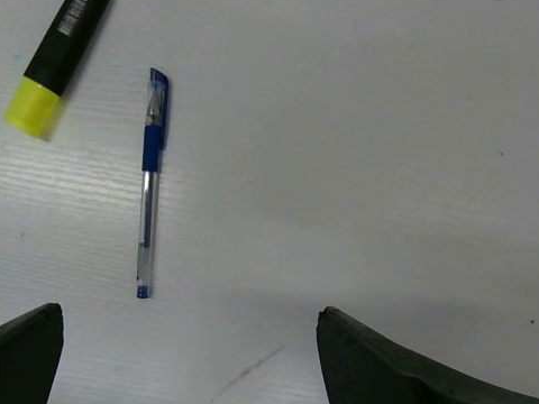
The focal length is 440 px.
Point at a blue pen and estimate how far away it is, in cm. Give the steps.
Location: (156, 116)
Endpoints: (140, 298), (160, 73)
Span in pixels = sqrt((160 - 140)^2 + (298 - 73)^2) = 226 px
Physical span: about 14.6 cm
Distance = focal length * physical span / span in pixels = 440 * 14.6 / 226 = 28.4 cm
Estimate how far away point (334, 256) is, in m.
0.284
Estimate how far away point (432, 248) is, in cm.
27.8
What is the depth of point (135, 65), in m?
0.286
